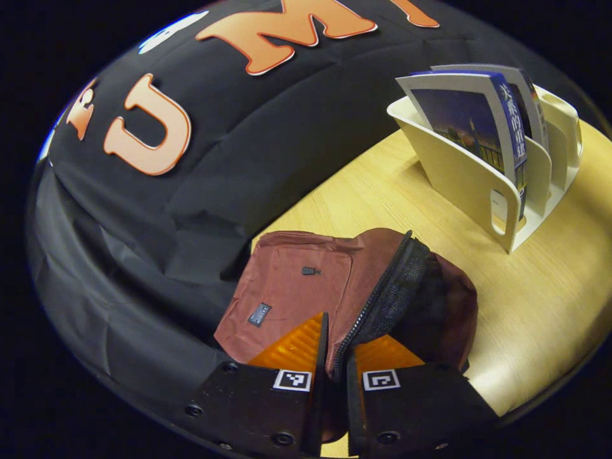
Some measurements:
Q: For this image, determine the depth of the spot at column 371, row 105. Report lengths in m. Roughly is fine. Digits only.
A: 0.43
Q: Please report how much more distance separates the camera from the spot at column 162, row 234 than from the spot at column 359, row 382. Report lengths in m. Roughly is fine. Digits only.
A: 0.52
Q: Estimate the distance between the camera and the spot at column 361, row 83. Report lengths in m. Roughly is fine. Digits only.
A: 0.37
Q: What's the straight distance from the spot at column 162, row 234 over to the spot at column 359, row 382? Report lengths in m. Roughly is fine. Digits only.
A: 0.74
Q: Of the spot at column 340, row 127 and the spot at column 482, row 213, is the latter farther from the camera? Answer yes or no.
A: No.
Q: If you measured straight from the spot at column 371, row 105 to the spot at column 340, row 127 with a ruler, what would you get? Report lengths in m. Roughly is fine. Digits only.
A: 0.12
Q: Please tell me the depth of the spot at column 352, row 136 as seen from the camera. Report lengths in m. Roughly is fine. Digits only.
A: 0.50
